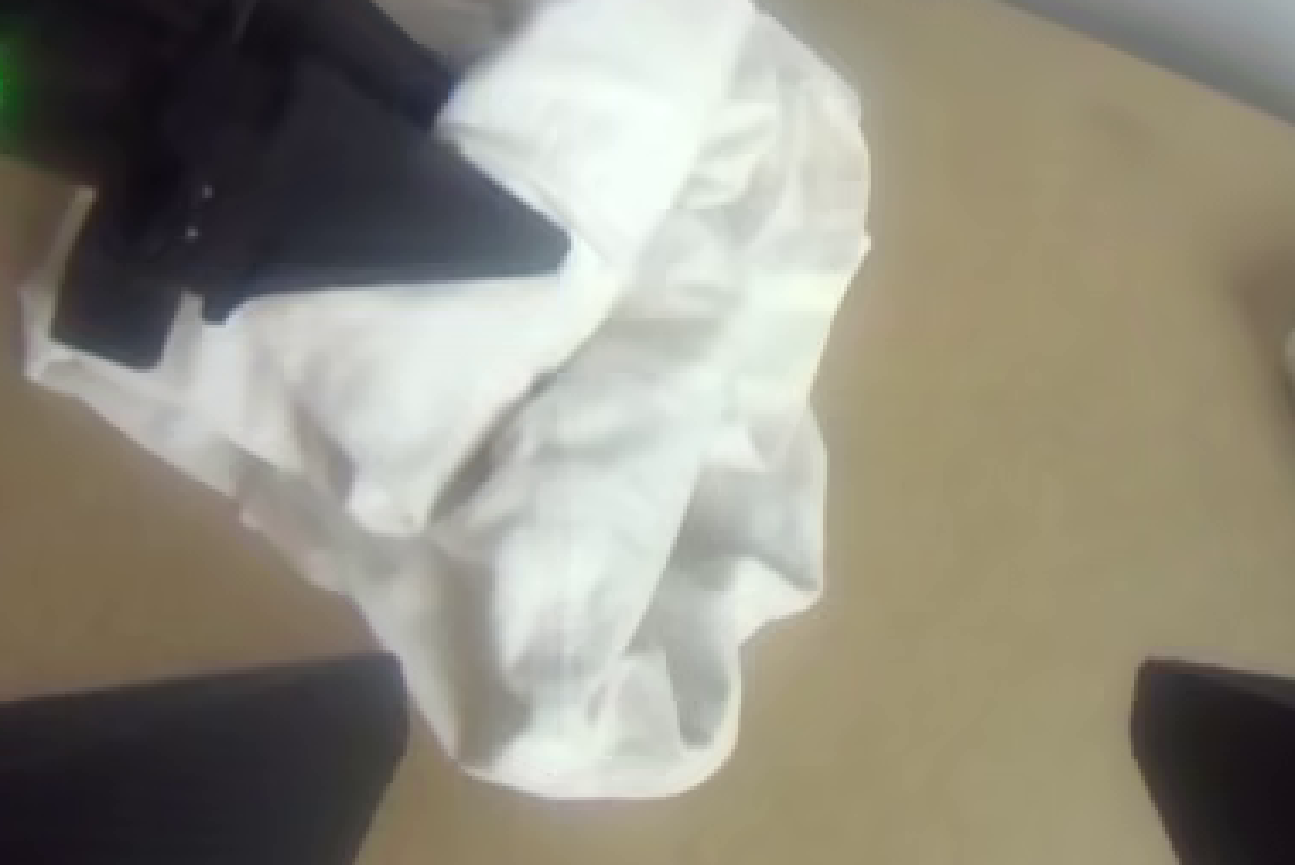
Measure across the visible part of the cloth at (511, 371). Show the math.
Real span ≈ 20.9 cm
Opposite edges: (322, 583), (803, 45)
Apparent span = sqrt((803 - 322)^2 + (583 - 45)^2) = 722 px
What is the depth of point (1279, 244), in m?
0.406
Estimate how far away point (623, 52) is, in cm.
26.2
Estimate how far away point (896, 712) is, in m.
0.323
